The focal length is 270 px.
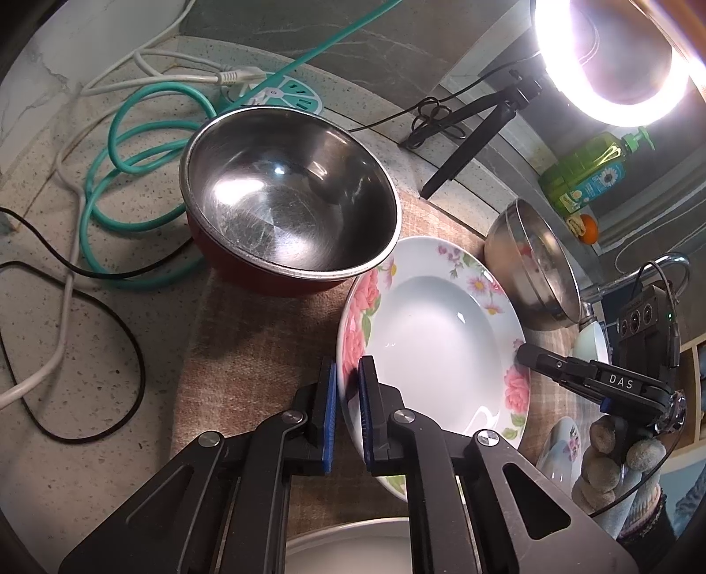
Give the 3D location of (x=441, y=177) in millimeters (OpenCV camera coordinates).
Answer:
(111, -138, 288)

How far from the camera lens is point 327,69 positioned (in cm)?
25.4

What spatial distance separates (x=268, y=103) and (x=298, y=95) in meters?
0.048

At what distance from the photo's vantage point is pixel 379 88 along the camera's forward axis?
275mm

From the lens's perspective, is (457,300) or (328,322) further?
(457,300)

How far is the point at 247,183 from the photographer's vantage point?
0.135 metres

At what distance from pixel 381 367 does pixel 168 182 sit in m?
0.211

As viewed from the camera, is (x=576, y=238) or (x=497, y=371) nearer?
(x=497, y=371)

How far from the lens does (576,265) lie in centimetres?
50.8

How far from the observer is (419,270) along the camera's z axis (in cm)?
17.8

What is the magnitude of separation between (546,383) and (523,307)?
14.2 centimetres

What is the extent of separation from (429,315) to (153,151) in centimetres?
24.4

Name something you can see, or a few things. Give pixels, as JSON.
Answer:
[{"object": "faucet", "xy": [636, 276]}, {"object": "dish-soap bottle", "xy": [587, 175]}]

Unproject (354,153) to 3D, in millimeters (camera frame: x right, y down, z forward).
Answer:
(4, -82, 146)

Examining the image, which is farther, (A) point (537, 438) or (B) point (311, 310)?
(A) point (537, 438)

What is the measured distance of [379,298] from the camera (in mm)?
153

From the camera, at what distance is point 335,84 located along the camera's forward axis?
0.875 ft

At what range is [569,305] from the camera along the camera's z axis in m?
0.232
